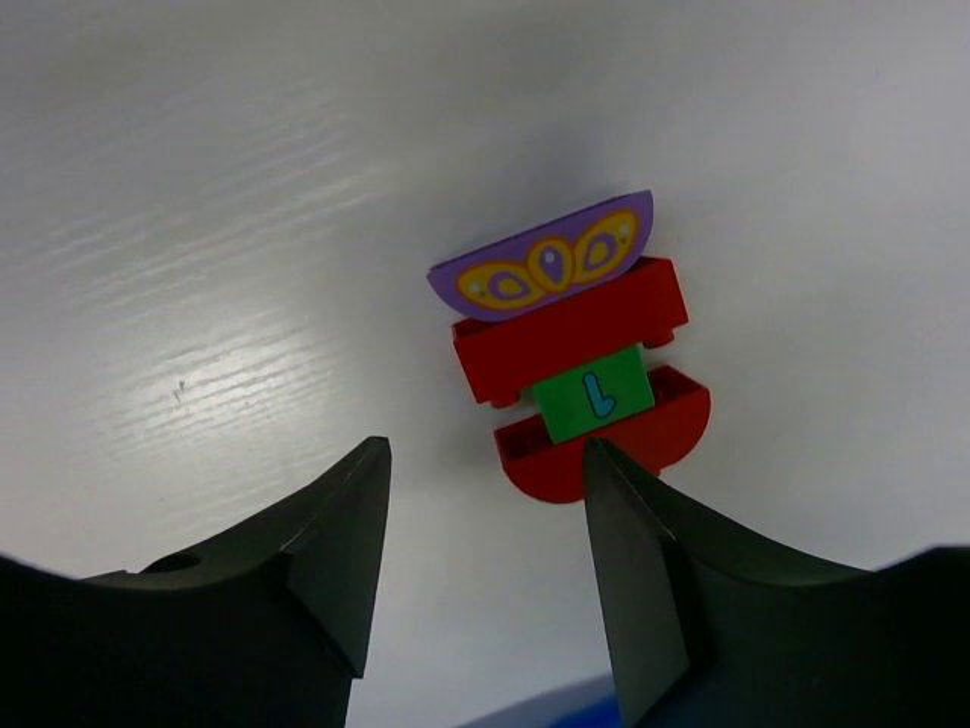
### Is the green brick near (608, 390) within 30 millimeters of the gripper's fingertips by straight-line distance?
no

### Could you work out how the green brick near (608, 390) must move to reach the curved red lego near (658, 436), in terms of the camera's left/right, up/down and forward/back?
right by 15 millimeters, then down by 13 millimeters, then forward by 5 millimeters

